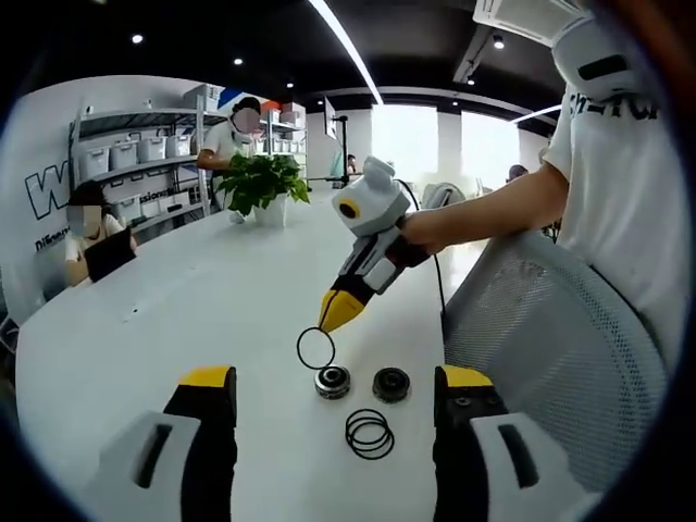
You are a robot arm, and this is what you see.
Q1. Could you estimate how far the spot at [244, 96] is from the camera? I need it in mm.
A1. 2980 millimetres

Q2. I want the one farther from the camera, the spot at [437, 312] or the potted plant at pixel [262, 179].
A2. The potted plant at pixel [262, 179]

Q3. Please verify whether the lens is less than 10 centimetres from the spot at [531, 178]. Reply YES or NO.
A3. NO

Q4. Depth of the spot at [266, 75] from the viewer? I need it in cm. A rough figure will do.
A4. 307 centimetres

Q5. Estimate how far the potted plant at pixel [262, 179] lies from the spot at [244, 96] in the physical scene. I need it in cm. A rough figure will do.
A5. 375 centimetres

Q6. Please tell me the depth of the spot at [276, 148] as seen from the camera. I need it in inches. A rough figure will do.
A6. 144 inches

